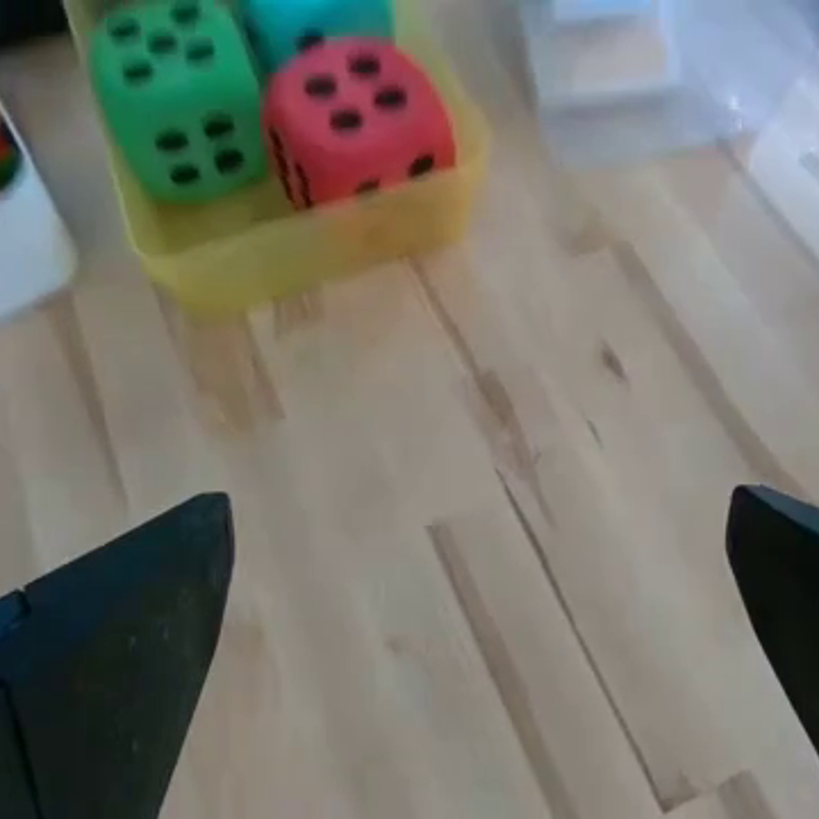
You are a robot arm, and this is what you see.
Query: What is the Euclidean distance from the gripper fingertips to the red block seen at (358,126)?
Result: 309 millimetres away.
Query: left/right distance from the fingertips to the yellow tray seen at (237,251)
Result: 107 millimetres to the left, approximately.
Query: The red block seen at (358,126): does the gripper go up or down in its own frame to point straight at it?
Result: Move up.
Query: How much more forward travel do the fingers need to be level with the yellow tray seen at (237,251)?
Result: Still 283 millimetres.
